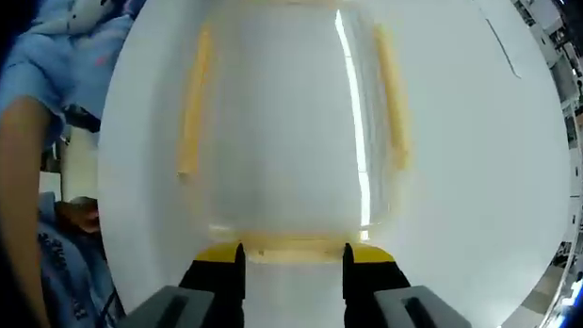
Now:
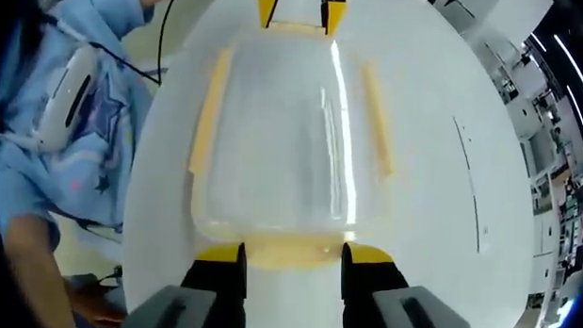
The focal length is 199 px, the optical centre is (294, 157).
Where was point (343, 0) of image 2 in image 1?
moved
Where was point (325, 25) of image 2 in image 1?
moved
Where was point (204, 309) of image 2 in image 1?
on the gripper
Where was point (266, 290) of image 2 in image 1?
[268, 9]
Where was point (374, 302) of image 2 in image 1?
on the gripper
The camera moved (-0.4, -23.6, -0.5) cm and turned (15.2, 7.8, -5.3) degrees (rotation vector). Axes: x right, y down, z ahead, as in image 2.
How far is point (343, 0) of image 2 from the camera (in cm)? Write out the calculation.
Match in image 1: it moved, so can't triangulate
Depth ≈ 16.3 cm
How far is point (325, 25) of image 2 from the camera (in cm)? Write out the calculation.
Match in image 1: it moved, so can't triangulate
Depth ≈ 18.5 cm
